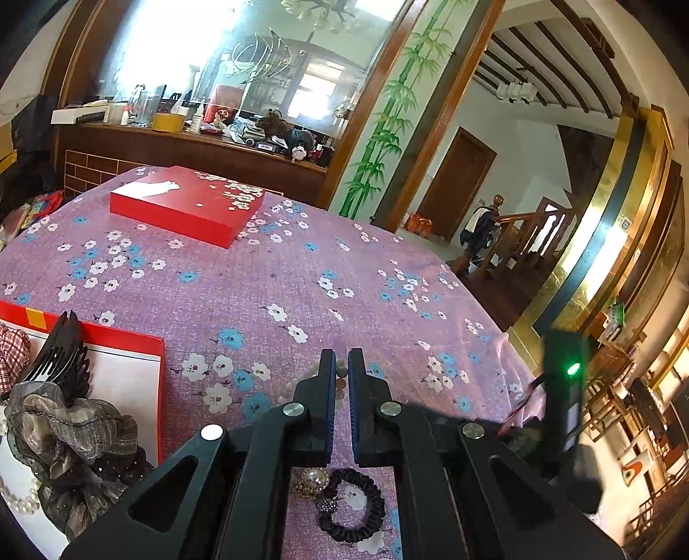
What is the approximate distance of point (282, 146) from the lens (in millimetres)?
688

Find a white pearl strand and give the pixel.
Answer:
(27, 506)

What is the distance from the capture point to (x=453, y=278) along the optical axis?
0.65 metres

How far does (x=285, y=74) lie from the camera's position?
2.159ft

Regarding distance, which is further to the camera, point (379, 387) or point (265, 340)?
point (265, 340)

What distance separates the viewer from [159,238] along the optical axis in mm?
300

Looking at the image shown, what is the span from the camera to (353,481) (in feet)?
0.53

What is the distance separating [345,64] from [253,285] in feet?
2.74

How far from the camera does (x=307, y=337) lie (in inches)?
10.97

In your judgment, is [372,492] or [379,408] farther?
[372,492]

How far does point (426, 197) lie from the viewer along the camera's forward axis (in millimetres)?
4294

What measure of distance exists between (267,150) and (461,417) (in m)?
0.77

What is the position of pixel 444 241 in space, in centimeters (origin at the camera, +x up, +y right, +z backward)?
(87.9, 189.3, -461.9)

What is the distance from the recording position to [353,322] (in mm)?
334

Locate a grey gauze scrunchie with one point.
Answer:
(65, 427)

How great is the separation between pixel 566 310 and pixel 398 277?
5.392 feet

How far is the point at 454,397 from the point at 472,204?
4968mm

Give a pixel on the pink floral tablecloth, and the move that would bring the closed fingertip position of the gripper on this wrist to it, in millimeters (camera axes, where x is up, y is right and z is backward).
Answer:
(259, 293), offset (29, -99, -175)

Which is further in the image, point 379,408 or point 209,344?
point 209,344

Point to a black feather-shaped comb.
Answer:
(65, 349)

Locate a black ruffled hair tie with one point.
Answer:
(358, 504)

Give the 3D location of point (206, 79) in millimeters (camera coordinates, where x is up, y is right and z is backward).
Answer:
(731, -475, -617)
